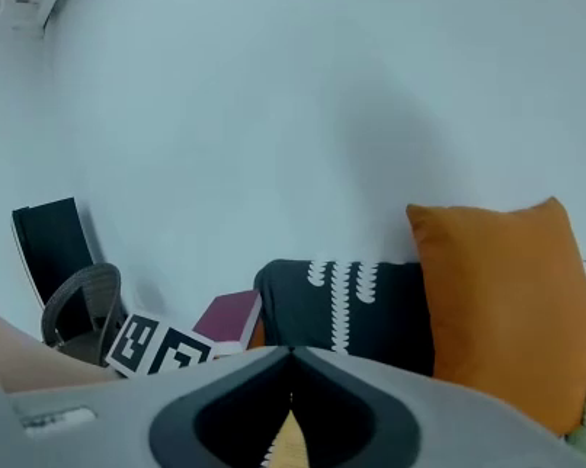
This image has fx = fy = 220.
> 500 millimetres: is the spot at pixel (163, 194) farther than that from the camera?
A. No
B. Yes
B. Yes
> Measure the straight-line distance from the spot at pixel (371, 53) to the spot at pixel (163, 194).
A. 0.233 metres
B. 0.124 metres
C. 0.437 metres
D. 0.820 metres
D. 0.820 metres
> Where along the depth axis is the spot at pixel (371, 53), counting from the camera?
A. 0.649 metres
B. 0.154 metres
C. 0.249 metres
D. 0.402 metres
D. 0.402 metres
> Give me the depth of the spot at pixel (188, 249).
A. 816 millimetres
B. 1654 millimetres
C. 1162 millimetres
A. 816 millimetres
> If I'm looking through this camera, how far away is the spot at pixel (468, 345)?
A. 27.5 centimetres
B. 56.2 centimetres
A. 27.5 centimetres
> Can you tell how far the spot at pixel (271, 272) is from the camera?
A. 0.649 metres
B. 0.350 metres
A. 0.649 metres
